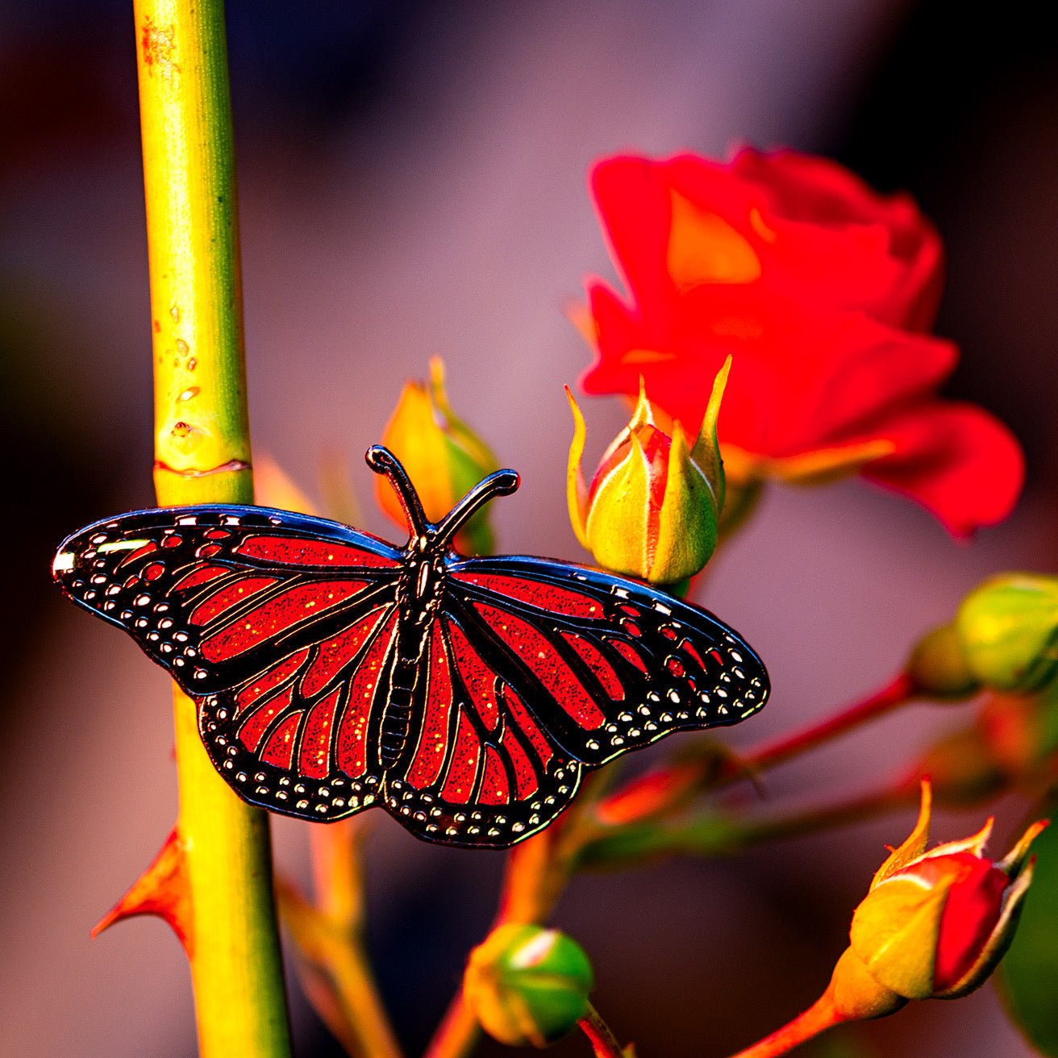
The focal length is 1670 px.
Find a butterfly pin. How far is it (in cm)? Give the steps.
Pixel: (407, 662)
Edges: (58, 583), (756, 710)
Apparent span = sqrt((756 - 58)^2 + (710 - 583)^2) = 709 px
Real span ≈ 4.3 cm
Depth = focal length * real span / apparent span = 1670 * 4.3 / 709 = 10.1 cm
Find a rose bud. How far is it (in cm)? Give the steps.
Pixel: (651, 493)
Edges: (627, 572), (729, 360)
Apparent span = sqrt((729 - 627)^2 + (572 - 360)^2) = 235 px
Real span ≈ 1.5 cm
Depth = focal length * real span / apparent span = 1670 * 1.5 / 235 = 10.7 cm
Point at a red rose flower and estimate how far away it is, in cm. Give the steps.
Pixel: (793, 327)
Edges: (593, 172), (1014, 498)
Apparent span = sqrt((1014 - 593)^2 + (498 - 172)^2) = 532 px
Real span ≈ 4.3 cm
Depth = focal length * real span / apparent span = 1670 * 4.3 / 532 = 13.5 cm
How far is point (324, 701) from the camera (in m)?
0.101
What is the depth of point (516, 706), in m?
0.103
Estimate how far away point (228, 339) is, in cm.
10.1
